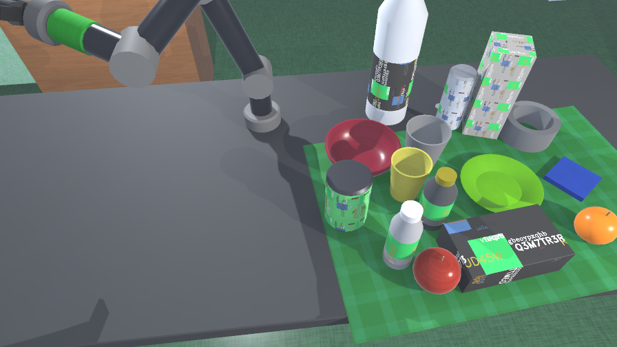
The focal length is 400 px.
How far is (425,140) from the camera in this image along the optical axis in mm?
780

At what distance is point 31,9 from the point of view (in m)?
0.551

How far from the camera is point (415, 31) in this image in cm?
69.5

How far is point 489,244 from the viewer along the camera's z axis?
605mm

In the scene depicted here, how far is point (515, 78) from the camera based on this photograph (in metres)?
0.716

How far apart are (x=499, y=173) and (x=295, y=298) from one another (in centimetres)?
45.5

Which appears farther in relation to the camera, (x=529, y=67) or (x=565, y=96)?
(x=565, y=96)

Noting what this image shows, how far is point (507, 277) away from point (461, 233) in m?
0.091

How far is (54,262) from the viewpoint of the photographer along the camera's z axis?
2.143ft

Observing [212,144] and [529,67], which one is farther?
[212,144]

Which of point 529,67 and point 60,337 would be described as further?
point 529,67

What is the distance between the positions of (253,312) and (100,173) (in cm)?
42.5

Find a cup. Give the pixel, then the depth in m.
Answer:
(427, 134), 0.770 m

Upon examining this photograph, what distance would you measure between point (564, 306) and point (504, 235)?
1.126 metres

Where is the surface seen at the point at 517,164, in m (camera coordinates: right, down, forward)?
(0.399, -0.016, 0.760)

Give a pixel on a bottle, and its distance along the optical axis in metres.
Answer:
(403, 235), 0.566 metres

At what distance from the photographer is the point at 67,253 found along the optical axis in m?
0.664

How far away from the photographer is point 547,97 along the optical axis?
914mm

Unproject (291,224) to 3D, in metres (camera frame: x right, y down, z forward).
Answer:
(-0.030, 0.090, 0.696)

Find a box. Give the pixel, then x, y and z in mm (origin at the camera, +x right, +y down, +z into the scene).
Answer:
(498, 83), at (348, -165, 731)
